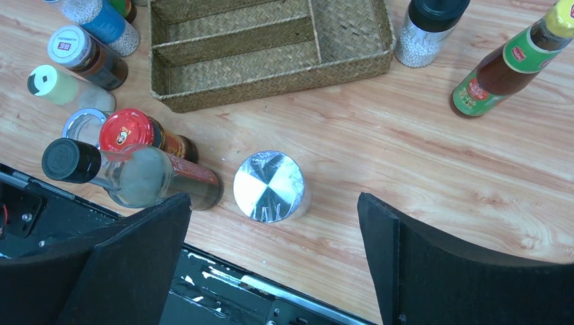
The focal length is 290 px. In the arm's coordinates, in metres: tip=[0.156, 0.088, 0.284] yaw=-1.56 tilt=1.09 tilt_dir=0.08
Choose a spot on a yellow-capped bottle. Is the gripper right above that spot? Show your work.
Yellow-capped bottle: at (509, 68)
Where the gripper would land: (297, 210)
Gap right in the image ≈ 0.214 m
Gap up in the image ≈ 0.139 m
Image right, in the arm's axes = (cos(yaw), sin(yaw)) = (cos(-1.56), sin(-1.56)) = (0.011, -1.000)
Image up, in the arm's axes = (-sin(yaw), cos(yaw)) = (1.000, 0.011)
Move = gap right × image right + gap up × image up = 0.214 × (0.011, -1.000) + 0.139 × (1.000, 0.011) = (0.141, -0.212) m
New position = tip + move = (0.156, 0.088) + (0.141, -0.212) = (0.297, -0.124) m
Distance to move = √(0.141² + (-0.212)²) = 0.255 m
Lined up (within 0.02 m)? 0.255 ≥ 0.02, so no
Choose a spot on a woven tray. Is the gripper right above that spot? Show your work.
Woven tray: at (241, 50)
Where the gripper would land: (297, 210)
Gap right in the image ≈ -0.099 m
Gap up in the image ≈ 0.261 m
Image right, in the arm's axes = (cos(yaw), sin(yaw)) = (cos(-1.56), sin(-1.56)) = (0.011, -1.000)
Image up, in the arm's axes = (-sin(yaw), cos(yaw)) = (1.000, 0.011)
Move = gap right × image right + gap up × image up = -0.099 × (0.011, -1.000) + 0.261 × (1.000, 0.011) = (0.260, 0.102) m
New position = tip + move = (0.156, 0.088) + (0.260, 0.102) = (0.416, 0.190) m
Distance to move = √(0.260² + 0.102²) = 0.279 m
Lined up (within 0.02 m)? 0.279 ≥ 0.02, so no
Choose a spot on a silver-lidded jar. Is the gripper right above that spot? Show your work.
Silver-lidded jar: at (271, 194)
Where the gripper would land: (297, 210)
Gap right in the image ≈ -0.023 m
Gap up in the image ≈ 0.014 m
Image right, in the arm's axes = (cos(yaw), sin(yaw)) = (cos(-1.56), sin(-1.56)) = (0.011, -1.000)
Image up, in the arm's axes = (-sin(yaw), cos(yaw)) = (1.000, 0.011)
Move = gap right × image right + gap up × image up = -0.023 × (0.011, -1.000) + 0.014 × (1.000, 0.011) = (0.014, 0.023) m
New position = tip + move = (0.156, 0.088) + (0.014, 0.023) = (0.170, 0.111) m
Distance to move = √(0.014² + 0.023²) = 0.027 m
Lined up (within 0.02 m)? 0.027 ≥ 0.02, so no
